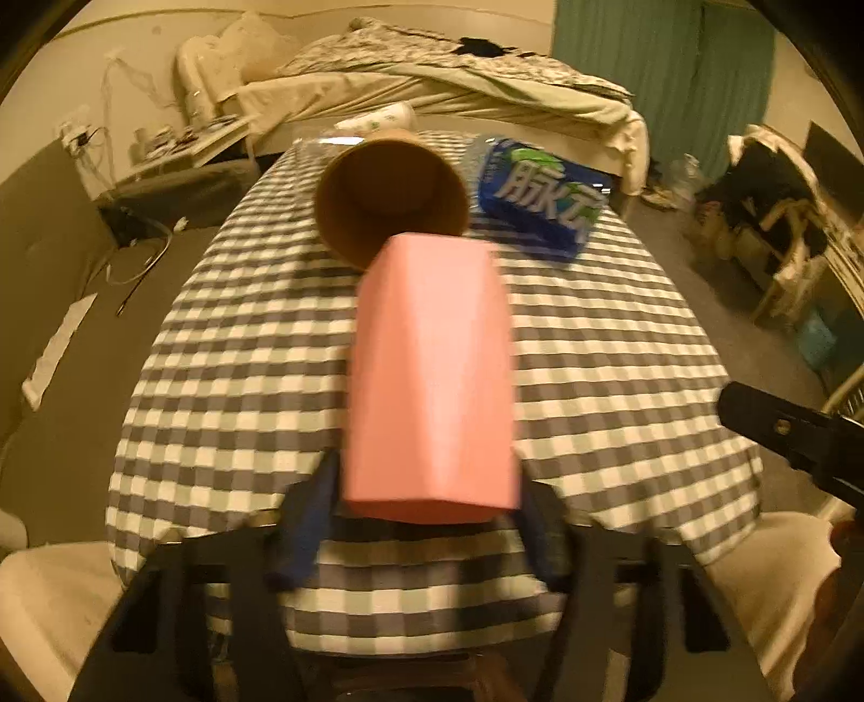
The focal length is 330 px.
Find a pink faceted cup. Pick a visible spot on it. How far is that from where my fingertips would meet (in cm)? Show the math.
Where the fingertips would meet: pixel (418, 456), depth ≈ 13.1 cm
Pink faceted cup: pixel (432, 373), depth ≈ 9.1 cm
Forward = object depth − fingertip depth = 9.1 − 13.1 = -4.0 cm
Right of the fingertips ≈ 0.4 cm
Down from the fingertips ≈ -3.4 cm
Straight-line distance = √(forward² + right² + down²) = √((-4.0)² + 0.4² + (-3.4)²) = 5.3 cm
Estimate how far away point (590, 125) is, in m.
1.008
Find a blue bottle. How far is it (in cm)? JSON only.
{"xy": [540, 197], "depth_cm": 19.7}
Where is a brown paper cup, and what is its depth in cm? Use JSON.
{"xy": [392, 197], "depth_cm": 21.2}
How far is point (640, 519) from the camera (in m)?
0.113
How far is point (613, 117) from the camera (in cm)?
92.3
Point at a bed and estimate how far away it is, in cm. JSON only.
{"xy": [432, 92], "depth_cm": 98.1}
